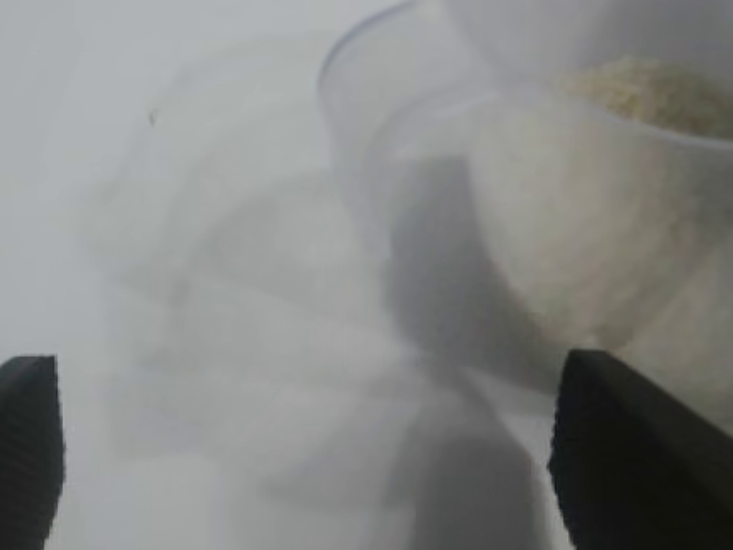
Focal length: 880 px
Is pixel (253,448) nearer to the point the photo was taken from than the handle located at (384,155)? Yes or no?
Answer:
yes
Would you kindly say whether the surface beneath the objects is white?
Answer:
Yes, it is
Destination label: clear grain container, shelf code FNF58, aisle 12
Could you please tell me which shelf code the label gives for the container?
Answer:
FNF58
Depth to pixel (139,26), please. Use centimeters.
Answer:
23.3 cm
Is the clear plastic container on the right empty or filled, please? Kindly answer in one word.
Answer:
Filled
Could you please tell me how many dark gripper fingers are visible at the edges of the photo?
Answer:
Two
